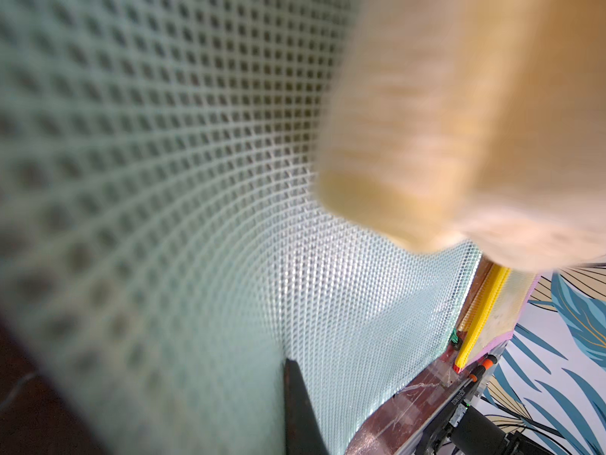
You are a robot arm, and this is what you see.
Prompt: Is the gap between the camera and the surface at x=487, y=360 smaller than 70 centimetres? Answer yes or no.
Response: yes

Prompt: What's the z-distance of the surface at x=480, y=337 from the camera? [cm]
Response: ~31.6 centimetres

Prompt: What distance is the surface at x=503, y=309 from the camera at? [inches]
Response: ~14.1 inches

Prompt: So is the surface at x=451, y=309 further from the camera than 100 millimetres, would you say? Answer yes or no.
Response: yes

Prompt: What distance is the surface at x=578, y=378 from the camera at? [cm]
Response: ~57.6 centimetres

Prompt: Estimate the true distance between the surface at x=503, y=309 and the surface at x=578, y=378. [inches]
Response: ~16.6 inches

